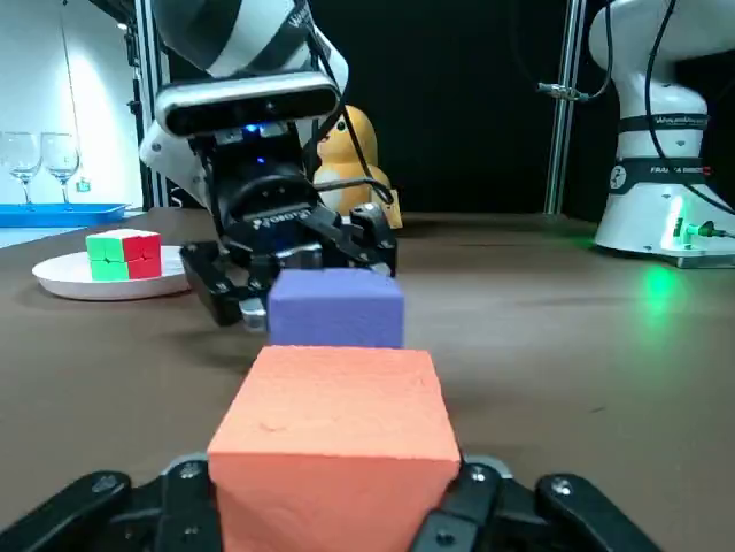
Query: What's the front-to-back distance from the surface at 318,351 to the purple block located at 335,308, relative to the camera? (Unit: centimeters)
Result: Around 3.7 cm.
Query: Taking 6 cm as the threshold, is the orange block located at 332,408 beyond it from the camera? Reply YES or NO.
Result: YES.
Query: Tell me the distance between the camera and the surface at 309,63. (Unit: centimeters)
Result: Around 36.9 cm.
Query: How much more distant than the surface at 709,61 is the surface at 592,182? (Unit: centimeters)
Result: Around 53.2 cm.
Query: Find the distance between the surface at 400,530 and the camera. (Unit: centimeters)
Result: Around 11.8 cm.
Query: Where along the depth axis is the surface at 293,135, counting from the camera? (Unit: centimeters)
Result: Around 29.5 cm.
